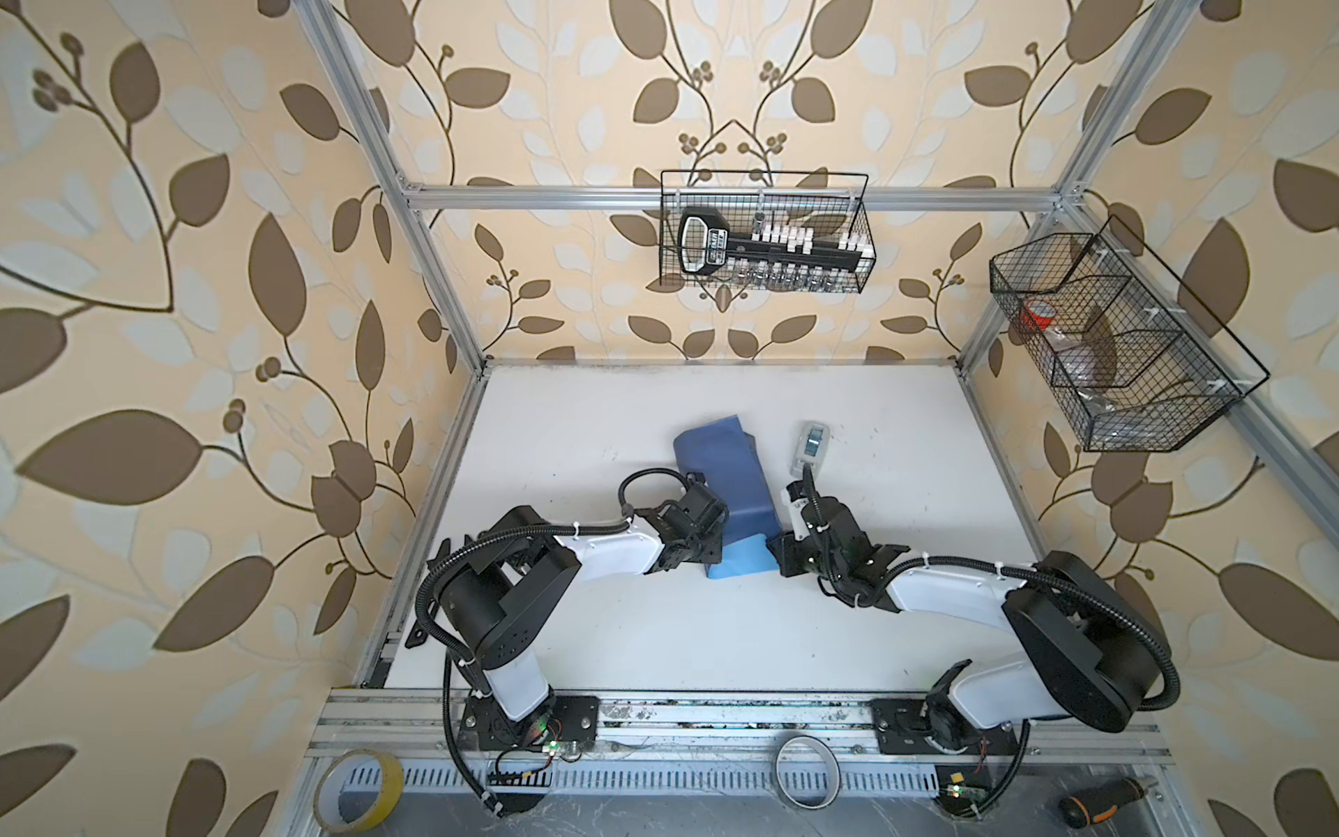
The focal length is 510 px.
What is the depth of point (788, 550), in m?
0.804
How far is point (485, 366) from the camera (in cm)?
125.5
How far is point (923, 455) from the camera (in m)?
1.059
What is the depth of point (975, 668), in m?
0.639
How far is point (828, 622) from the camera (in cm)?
82.6
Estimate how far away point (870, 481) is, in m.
1.026
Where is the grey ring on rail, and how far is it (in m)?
(807, 771), 0.722 m
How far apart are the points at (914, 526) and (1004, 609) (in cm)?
50.9
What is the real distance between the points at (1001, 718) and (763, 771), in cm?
32.6
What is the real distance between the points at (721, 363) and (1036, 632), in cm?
90.0
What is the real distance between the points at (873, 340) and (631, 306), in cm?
56.7
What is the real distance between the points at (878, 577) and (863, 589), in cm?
2.9
